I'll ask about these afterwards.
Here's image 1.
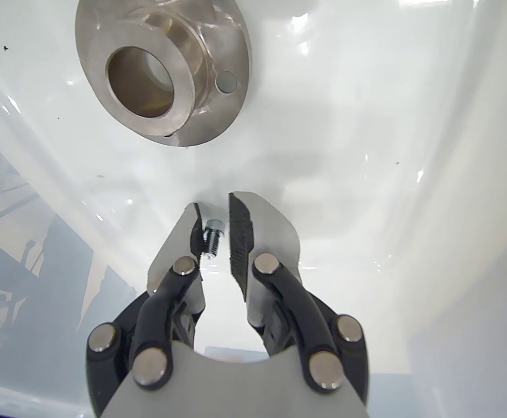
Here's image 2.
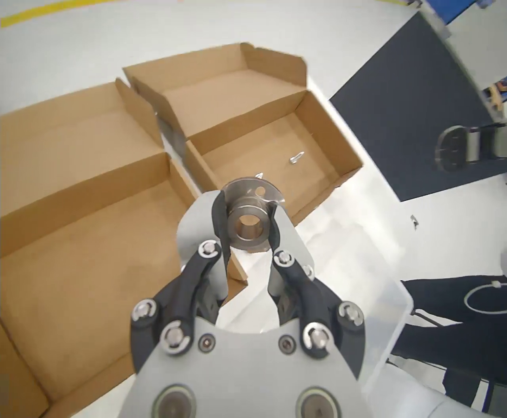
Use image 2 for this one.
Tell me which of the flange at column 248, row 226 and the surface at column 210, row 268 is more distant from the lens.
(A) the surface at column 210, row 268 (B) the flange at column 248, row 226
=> B
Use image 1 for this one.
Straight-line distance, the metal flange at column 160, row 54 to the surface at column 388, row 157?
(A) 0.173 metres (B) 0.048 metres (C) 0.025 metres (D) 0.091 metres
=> D
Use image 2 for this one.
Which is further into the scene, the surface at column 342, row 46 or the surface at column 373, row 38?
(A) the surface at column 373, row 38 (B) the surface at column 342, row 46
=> A
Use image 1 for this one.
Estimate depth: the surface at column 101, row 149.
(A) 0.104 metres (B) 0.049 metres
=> A
